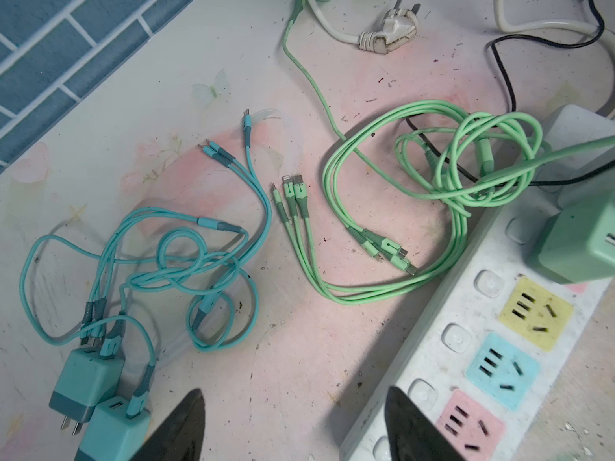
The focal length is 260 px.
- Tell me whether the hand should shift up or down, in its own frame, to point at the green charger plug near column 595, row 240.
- The gripper should go up.
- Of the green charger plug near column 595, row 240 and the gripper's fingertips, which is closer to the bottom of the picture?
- The gripper's fingertips are closer to the bottom edge than the green charger plug near column 595, row 240.
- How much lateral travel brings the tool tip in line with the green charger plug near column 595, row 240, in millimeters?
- My estimate is 162 millimeters to the right.
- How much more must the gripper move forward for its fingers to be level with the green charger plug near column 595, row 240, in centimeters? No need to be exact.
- Roughly 6 centimeters.
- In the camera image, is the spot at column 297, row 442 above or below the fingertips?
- The spot at column 297, row 442 appears below the fingertips in the camera image.
